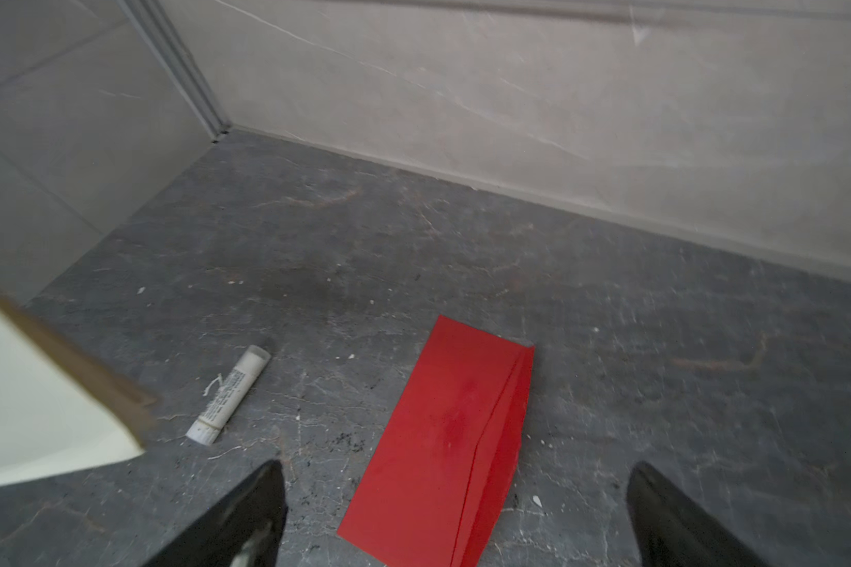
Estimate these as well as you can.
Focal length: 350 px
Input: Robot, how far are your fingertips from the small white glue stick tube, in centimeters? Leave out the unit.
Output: 36.5
